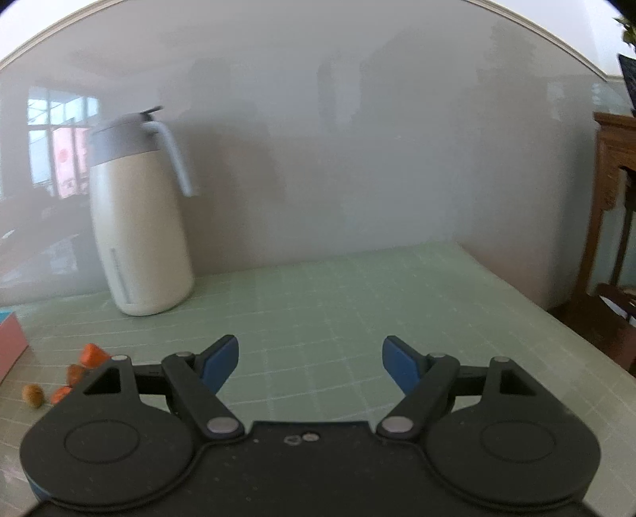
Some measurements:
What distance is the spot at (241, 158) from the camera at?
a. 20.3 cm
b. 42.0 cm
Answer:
b
